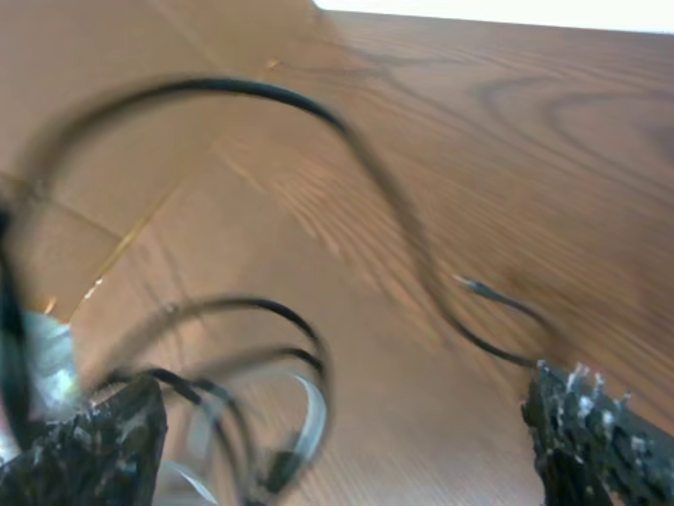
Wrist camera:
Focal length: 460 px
(1) How much distance separates the camera from the surface at (624, 426)?
[1] 14 cm [2] 7 cm
Solution: [2]
(2) From the camera, how far is the surface at (125, 211)?
[1] 88 cm [2] 174 cm
Solution: [1]
(3) How far away does the surface at (291, 318) sit from the point where this was shot?
[1] 53 cm [2] 27 cm
Solution: [1]
(4) How far does the camera sit from the surface at (35, 141)?
[1] 43 cm [2] 131 cm [3] 75 cm [4] 25 cm
Solution: [3]
(5) Is the surface at (381, 381) out past 21 cm from the camera?
[1] Yes [2] No
Solution: [1]
(6) Tell which is farther away: the surface at (379, 308) or the surface at (23, 152).
[1] the surface at (379, 308) [2] the surface at (23, 152)
Solution: [2]
